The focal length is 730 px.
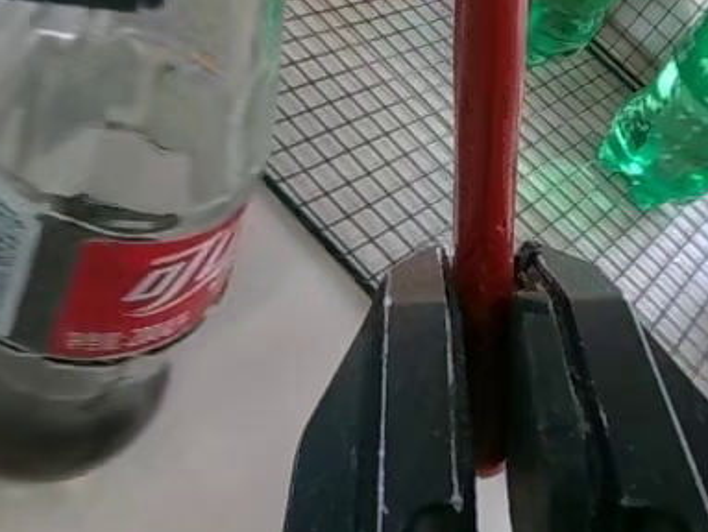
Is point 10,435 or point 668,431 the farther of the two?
point 10,435

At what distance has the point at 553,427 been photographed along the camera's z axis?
64 mm

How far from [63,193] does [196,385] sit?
0.11m

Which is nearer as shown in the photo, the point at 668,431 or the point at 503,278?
the point at 668,431

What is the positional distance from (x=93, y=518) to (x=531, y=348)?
15.2cm

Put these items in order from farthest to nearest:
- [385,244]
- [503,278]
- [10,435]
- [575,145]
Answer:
[575,145]
[385,244]
[10,435]
[503,278]

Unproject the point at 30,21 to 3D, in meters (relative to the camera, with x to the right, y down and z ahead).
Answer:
(-0.050, -0.038, 0.114)

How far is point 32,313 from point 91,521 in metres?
0.07

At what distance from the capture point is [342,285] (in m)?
0.26

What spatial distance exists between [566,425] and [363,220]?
0.708 ft

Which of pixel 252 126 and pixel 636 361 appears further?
pixel 252 126

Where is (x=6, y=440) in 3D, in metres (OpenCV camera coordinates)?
(-0.083, 0.042, 0.185)

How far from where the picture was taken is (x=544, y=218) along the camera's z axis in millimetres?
325

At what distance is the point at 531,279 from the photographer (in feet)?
0.29

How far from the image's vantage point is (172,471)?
0.666 feet

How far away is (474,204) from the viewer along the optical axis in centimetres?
8.0

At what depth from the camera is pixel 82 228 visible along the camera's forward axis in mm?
126

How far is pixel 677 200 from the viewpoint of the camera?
1.138 ft

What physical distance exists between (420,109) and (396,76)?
21 mm

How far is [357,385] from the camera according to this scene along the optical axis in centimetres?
7.1

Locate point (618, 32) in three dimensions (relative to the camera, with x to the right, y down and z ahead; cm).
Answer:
(15.8, -13.9, 41.5)

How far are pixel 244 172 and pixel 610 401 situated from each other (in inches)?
3.53

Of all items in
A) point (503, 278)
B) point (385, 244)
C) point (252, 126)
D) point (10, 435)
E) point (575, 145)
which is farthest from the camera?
point (575, 145)
